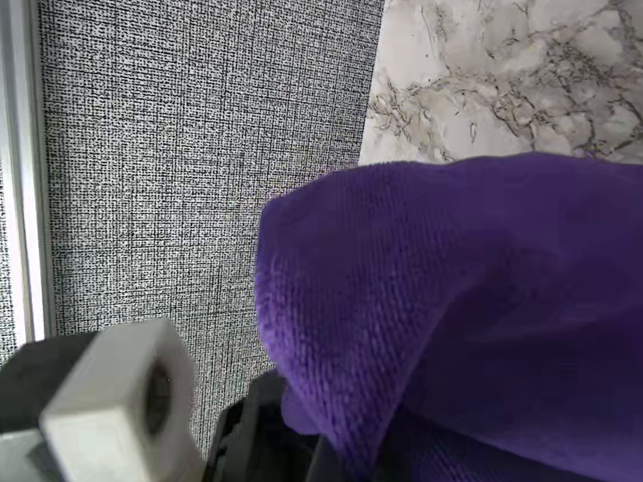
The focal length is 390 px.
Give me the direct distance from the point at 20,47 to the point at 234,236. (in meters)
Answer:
0.298 m
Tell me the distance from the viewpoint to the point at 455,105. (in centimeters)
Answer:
35.0 cm
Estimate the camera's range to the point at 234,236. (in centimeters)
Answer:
57.0 cm
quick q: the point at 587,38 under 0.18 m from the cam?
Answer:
no
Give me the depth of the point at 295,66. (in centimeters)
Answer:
48.7 cm
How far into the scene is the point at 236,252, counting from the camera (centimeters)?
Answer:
58.1 cm
